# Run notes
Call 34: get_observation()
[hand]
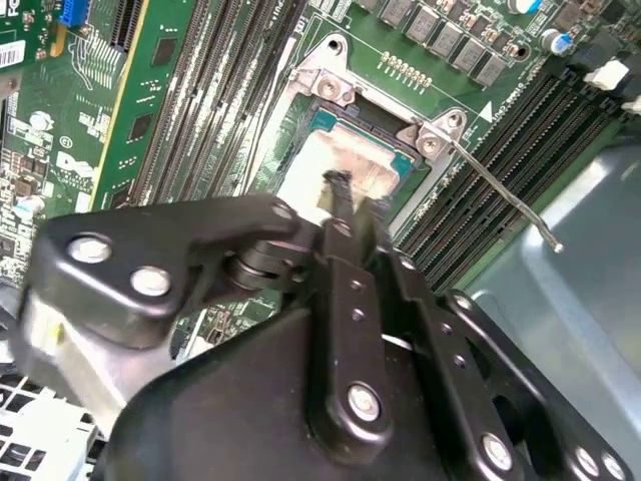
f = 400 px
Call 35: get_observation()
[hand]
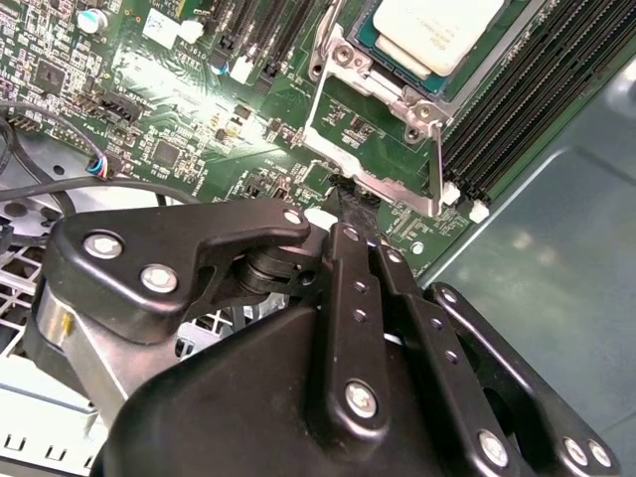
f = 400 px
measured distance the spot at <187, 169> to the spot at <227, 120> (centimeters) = 3.4
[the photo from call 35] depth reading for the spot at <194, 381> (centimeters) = 5.9
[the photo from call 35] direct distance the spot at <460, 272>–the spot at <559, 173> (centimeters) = 7.0
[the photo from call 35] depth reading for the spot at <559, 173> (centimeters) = 18.9
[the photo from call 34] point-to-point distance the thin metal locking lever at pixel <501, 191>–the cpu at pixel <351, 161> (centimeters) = 6.9
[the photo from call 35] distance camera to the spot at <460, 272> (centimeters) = 21.9
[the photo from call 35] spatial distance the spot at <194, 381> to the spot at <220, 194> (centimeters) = 16.3
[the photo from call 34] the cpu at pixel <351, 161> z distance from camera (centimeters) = 16.1
